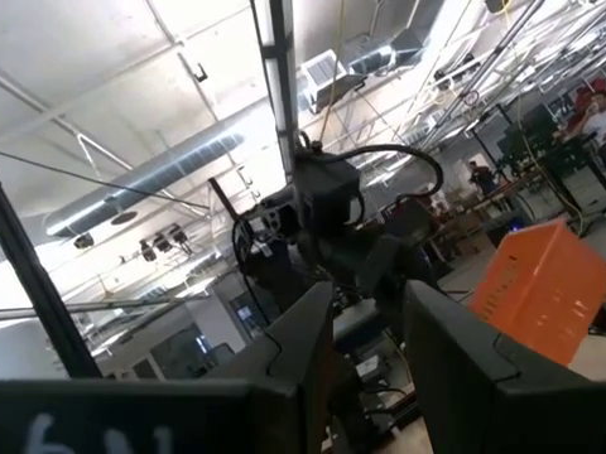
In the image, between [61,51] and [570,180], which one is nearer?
[61,51]

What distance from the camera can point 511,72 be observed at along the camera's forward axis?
15.026ft

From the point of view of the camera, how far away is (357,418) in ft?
2.45

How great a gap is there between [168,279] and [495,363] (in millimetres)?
5276

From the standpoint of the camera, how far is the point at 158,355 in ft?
15.93

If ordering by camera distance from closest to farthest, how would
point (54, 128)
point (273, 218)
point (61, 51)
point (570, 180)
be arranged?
point (273, 218) < point (61, 51) < point (54, 128) < point (570, 180)

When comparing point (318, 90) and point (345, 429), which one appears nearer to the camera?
point (345, 429)

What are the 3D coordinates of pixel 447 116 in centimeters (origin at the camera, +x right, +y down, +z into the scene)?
(173.2, -132.1, 477.8)

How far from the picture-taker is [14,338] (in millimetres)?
4108

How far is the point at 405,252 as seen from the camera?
367 millimetres

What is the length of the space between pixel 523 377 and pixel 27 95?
3.40m

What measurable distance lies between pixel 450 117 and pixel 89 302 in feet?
15.50

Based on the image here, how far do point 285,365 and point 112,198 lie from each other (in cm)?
425.3

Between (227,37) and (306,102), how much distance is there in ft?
3.00

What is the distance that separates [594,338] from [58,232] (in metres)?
4.30

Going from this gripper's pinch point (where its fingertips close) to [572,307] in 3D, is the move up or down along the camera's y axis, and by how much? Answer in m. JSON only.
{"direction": "down", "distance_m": 0.036}

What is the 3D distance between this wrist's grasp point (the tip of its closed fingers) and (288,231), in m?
0.38

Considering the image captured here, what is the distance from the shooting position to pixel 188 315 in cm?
502.2

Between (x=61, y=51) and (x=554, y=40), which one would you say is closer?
(x=61, y=51)

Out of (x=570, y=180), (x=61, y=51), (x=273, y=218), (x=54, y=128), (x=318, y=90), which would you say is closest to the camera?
(x=273, y=218)

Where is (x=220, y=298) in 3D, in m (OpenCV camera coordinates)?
(-1.014, 0.885, 5.134)

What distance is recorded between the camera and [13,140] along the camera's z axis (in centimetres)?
305.5

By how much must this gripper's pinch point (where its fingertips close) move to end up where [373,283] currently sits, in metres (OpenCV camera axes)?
(0.042, 0.028, 0.237)

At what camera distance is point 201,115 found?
3.93 meters

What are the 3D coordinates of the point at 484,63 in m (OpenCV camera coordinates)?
(2.102, -1.897, 4.591)

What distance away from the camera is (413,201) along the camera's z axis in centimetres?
43.9

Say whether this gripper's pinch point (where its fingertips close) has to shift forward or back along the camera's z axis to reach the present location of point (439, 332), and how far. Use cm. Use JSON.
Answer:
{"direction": "back", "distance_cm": 3.0}
